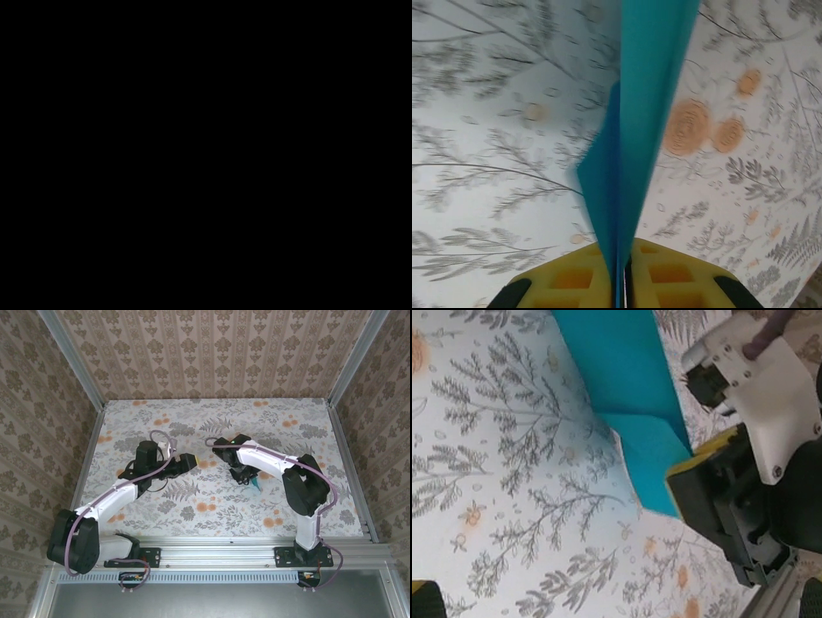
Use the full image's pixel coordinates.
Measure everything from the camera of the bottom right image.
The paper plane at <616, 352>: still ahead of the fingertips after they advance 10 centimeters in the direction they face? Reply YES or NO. YES
